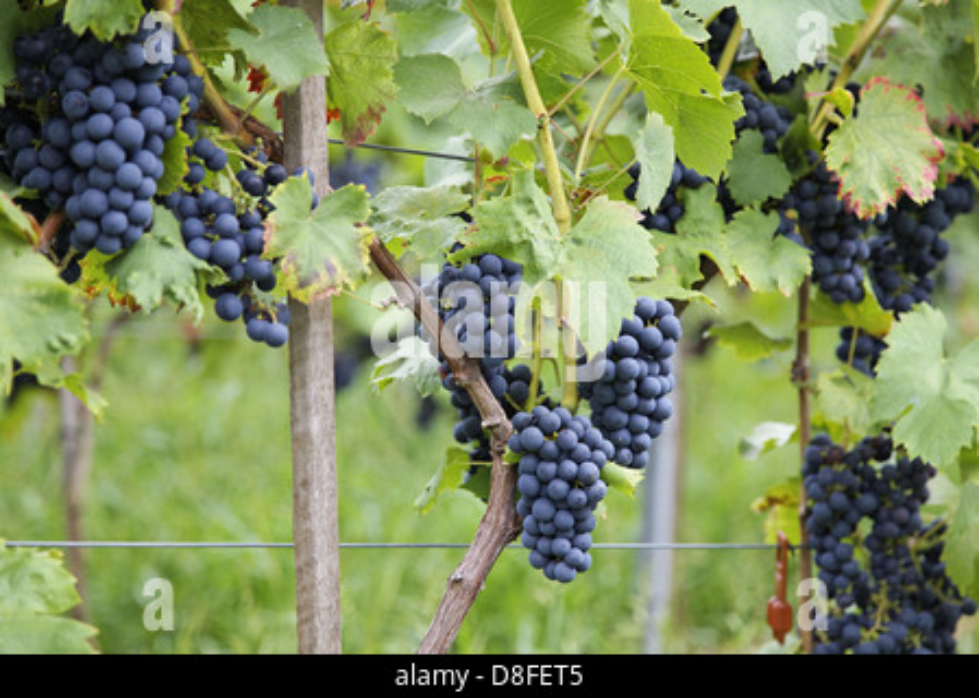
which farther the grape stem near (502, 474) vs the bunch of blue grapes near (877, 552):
the bunch of blue grapes
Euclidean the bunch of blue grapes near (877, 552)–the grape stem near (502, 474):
38.1 cm
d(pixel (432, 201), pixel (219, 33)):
18.5 cm
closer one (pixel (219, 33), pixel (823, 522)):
pixel (219, 33)
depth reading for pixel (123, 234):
95.0 cm
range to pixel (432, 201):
113.2 cm
